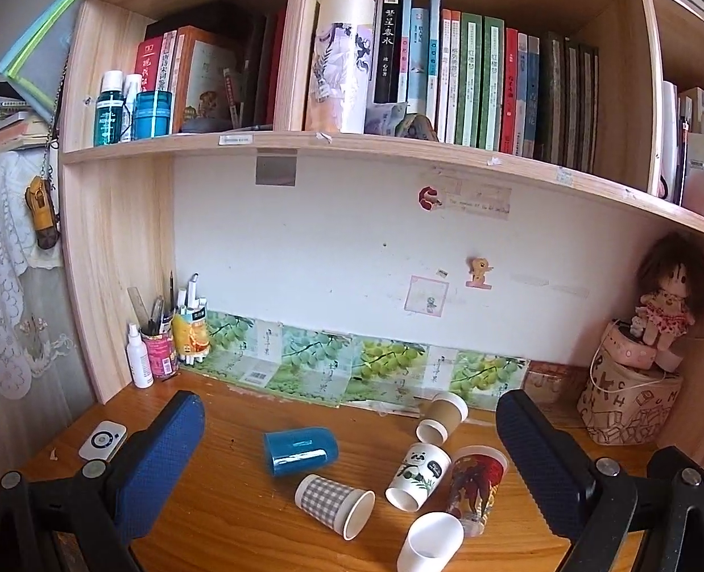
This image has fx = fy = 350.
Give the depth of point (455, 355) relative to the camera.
66 centimetres
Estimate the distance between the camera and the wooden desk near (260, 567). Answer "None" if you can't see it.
30 centimetres
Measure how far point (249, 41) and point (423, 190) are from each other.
38 centimetres
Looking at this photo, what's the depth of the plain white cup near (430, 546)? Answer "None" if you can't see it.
28 centimetres
